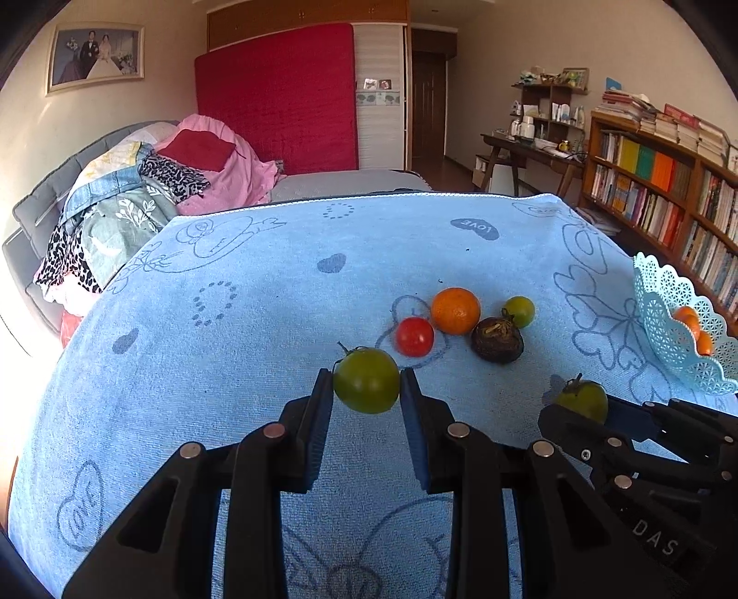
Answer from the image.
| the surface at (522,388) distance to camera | 17 centimeters. |
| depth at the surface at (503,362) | 19 centimeters. |
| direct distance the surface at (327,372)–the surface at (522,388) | 14 centimeters. |
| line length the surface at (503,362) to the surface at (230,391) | 19 centimeters. |
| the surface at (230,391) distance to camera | 17 centimeters. |
